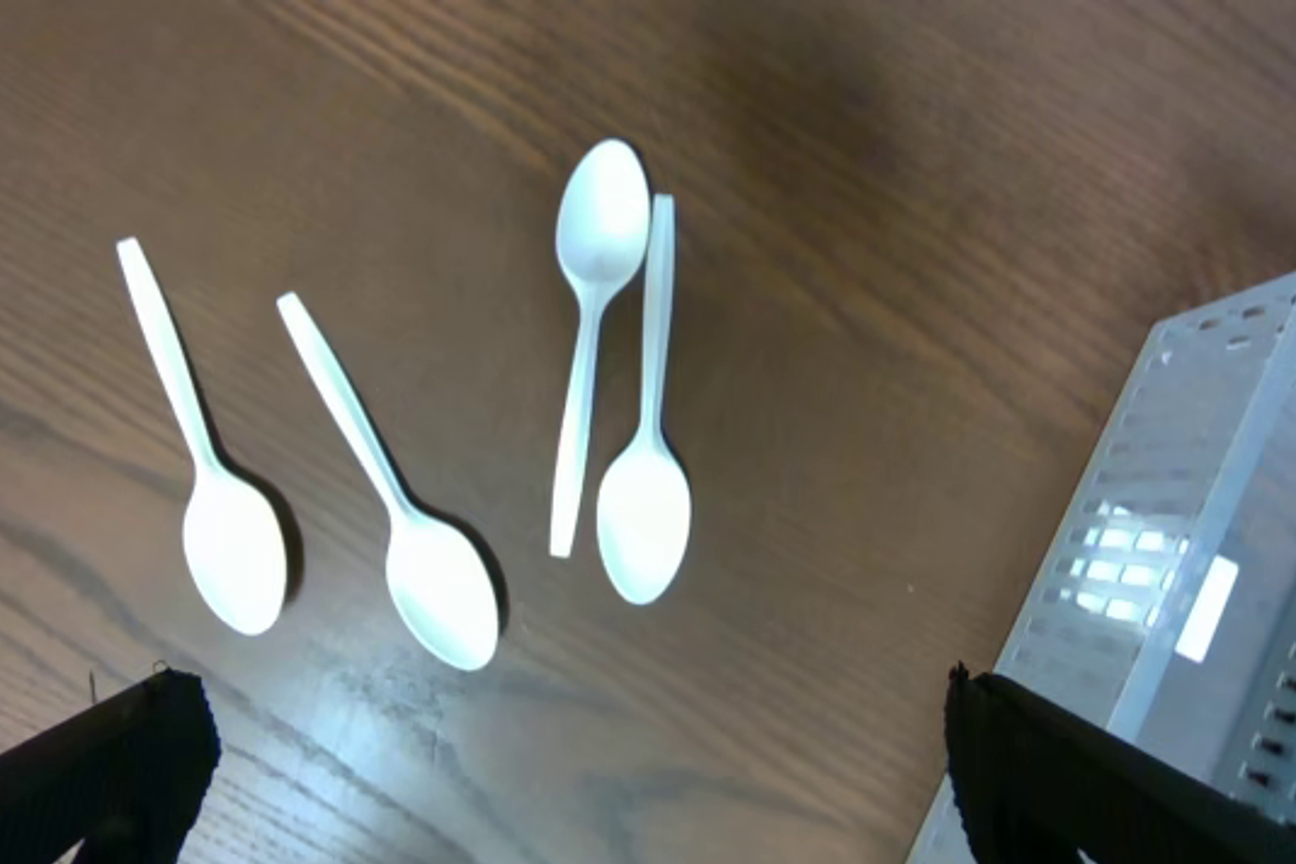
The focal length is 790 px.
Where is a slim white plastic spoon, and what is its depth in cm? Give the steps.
Location: (600, 229)
Opposite edges: (549, 550), (617, 141)
Apparent size = sqrt((617 - 549)^2 + (550 - 141)^2) = 415 px
Actual size ≈ 16.8 cm
Depth = focal length * actual size / apparent size = 790 * 16.8 / 415 = 32.0 cm
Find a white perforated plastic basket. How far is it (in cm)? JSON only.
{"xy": [1178, 629], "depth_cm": 24.5}
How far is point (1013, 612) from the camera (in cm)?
33.2
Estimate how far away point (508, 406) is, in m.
0.33
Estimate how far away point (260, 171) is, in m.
0.33
